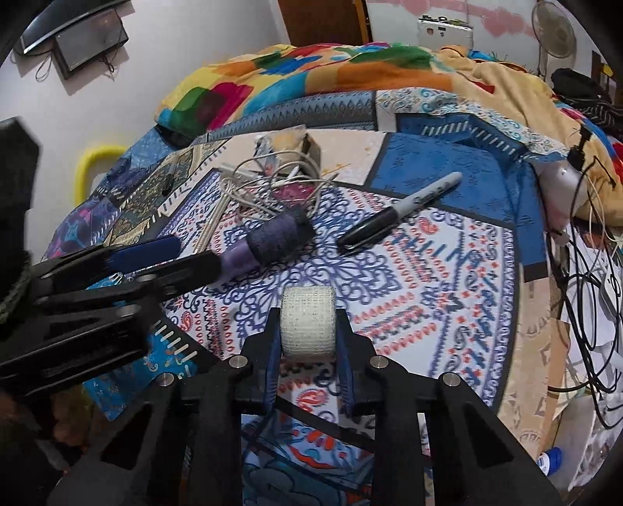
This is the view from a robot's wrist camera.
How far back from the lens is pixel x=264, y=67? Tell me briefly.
53.8 cm.

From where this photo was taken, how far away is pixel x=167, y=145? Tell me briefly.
It's about 59.0 cm away.

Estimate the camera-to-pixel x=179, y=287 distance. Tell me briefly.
Roughly 9.7 cm from the viewpoint.

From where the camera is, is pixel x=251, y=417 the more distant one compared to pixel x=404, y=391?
yes

